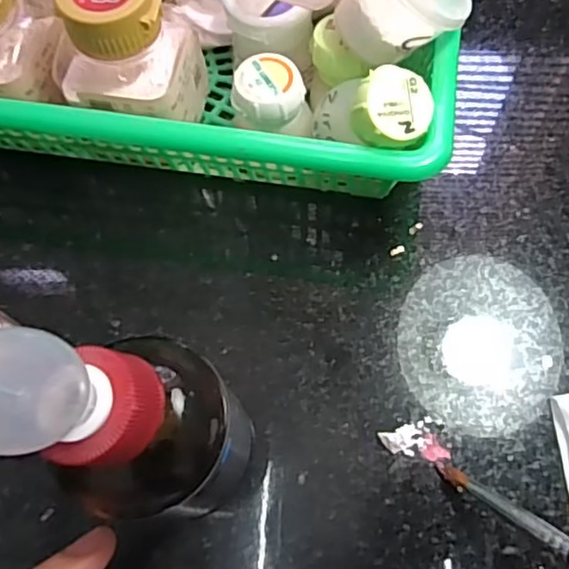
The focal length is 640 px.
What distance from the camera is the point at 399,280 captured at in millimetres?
240

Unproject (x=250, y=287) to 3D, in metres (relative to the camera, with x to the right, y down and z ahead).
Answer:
(-0.012, 0.000, 0.243)

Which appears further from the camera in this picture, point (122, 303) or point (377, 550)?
point (122, 303)

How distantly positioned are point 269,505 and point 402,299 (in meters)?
0.084

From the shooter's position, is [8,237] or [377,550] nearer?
[377,550]

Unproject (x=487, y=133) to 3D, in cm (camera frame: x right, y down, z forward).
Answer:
(8.6, -6.4, 25.6)

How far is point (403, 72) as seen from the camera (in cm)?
18.9

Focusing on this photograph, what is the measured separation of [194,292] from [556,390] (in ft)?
0.446

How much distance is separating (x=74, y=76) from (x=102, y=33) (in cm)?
3.4

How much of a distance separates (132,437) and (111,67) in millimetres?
145

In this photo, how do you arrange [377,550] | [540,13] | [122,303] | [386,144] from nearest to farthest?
[386,144] < [377,550] < [122,303] < [540,13]

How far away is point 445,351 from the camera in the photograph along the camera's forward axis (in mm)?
230

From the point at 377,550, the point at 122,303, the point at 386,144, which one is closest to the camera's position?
the point at 386,144

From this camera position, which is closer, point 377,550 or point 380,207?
point 377,550

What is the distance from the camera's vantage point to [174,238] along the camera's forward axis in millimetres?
253

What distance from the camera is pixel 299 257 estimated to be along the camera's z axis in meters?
0.245

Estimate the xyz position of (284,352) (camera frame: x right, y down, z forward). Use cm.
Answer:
(0.1, 2.3, 23.4)

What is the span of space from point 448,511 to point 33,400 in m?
0.154

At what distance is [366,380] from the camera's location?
0.751 feet

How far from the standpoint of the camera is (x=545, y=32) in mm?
272

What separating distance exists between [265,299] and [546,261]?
10.9 cm

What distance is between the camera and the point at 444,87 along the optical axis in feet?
0.666

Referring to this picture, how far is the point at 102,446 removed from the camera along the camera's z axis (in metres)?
0.131
